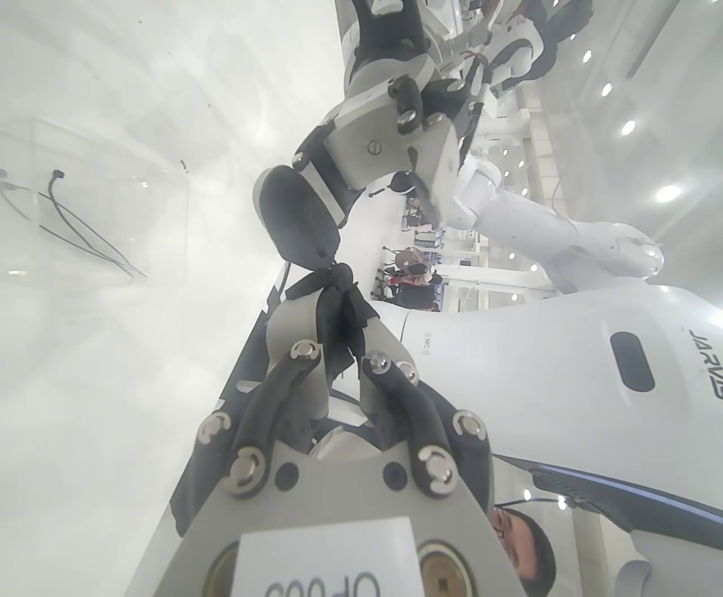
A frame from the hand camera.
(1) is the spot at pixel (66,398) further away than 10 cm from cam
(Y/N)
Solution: Y
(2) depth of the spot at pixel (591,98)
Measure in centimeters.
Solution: 417.2 cm from the camera.
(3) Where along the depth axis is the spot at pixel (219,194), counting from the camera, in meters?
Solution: I'd estimate 0.300 m.
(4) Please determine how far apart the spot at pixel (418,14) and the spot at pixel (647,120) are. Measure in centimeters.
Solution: Roughly 575.7 cm in a straight line.
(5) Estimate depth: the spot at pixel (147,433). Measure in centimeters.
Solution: Approximately 25.5 cm.
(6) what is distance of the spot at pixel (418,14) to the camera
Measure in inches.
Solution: Estimated at 5.9 in.
